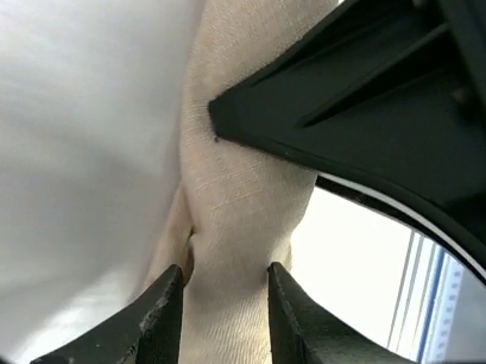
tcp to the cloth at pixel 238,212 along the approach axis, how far About 1.3 cm.
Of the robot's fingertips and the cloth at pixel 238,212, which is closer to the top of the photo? The cloth at pixel 238,212.
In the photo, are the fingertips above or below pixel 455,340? Above.
